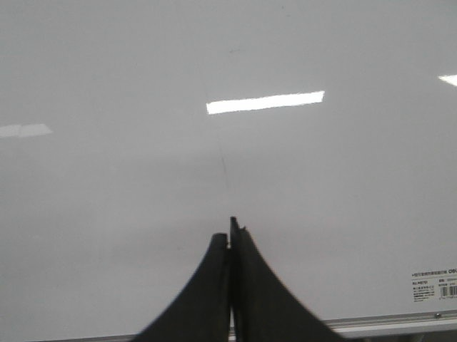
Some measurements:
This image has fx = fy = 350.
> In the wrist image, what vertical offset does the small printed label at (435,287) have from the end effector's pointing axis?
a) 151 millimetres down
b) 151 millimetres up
a) 151 millimetres down
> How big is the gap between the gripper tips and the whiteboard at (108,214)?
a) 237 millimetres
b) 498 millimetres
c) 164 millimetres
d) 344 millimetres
a) 237 millimetres
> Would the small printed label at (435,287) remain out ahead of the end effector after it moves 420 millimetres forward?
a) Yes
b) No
b) No
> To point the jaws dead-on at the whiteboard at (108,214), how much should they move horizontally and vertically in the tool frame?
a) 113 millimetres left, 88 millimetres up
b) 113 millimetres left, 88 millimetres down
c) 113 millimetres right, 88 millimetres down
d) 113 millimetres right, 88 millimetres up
b) 113 millimetres left, 88 millimetres down
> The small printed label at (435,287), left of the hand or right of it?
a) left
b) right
b) right
